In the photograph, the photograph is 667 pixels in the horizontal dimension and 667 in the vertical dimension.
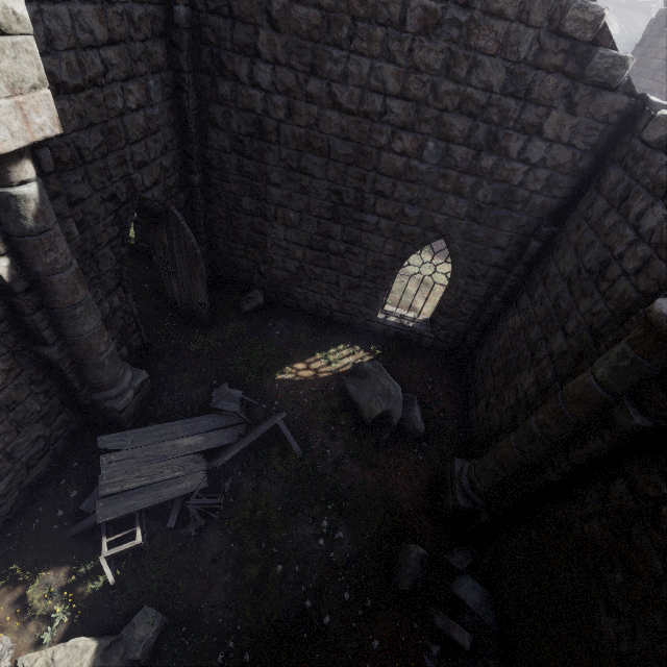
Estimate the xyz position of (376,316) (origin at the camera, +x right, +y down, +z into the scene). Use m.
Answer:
(1.35, -0.53, 10.38)

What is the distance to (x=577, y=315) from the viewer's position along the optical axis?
19.9ft

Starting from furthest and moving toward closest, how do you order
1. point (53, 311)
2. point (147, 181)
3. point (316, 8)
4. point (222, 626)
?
1. point (147, 181)
2. point (316, 8)
3. point (222, 626)
4. point (53, 311)

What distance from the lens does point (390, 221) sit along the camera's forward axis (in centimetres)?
819

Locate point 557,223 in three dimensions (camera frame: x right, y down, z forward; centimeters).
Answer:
(508, -250, 757)

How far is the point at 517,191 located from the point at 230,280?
8130mm

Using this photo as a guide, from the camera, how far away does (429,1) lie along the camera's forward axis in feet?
18.3

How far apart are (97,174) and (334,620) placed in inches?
341

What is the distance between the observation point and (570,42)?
562 cm

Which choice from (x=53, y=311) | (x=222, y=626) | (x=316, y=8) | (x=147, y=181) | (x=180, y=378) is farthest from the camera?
(x=180, y=378)

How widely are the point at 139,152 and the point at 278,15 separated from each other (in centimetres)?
362

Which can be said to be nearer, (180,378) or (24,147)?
(24,147)

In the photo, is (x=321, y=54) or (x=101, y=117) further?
(x=321, y=54)

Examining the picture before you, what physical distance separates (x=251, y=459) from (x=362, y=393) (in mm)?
3117

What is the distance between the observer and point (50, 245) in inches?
179

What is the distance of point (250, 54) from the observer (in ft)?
21.5

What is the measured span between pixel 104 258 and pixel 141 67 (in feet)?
11.4

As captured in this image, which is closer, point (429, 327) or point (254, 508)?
point (254, 508)

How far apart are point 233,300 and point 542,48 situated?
29.9ft

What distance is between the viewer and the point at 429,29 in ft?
19.1

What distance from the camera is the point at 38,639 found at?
5059 mm

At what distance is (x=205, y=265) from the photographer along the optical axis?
32.9 feet

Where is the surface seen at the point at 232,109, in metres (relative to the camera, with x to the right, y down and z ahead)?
(-2.19, -4.86, 7.25)
